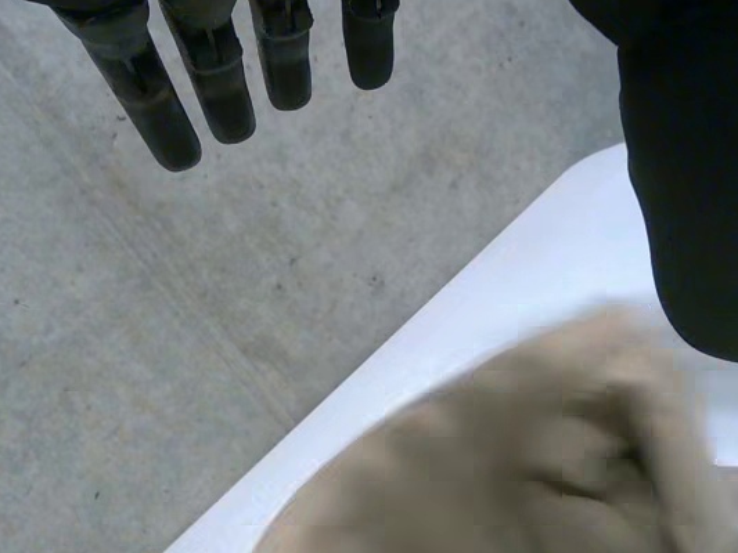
What's the depth to the rough grey wall at (151,367)?
1) 0.34 m
2) 1.18 m
3) 2.19 m
4) 0.64 m
4
Kindly provide the distance between the white table at (524,289) and the spot at (481,320).
1) 0.03 m
2) 0.06 m
2
I want to know how far the spot at (374,94) is from the camera.
1) 1.68 m
2) 0.79 m
2
How far away from the viewer does the spot at (562,156) sit?
1) 0.93 m
2) 1.43 m
3) 0.60 m
4) 2.22 m
1
closer one? the white table at (524,289) / the spot at (317,325)
1) the white table at (524,289)
2) the spot at (317,325)
1
Estimate the true distance between the rough grey wall at (151,367) and the spot at (562,156).
1) 0.30 m
2) 0.20 m
3) 0.47 m
4) 0.72 m
4
Would the spot at (89,438) be more than 0.3 m from the camera in this shot?
1) No
2) Yes
2
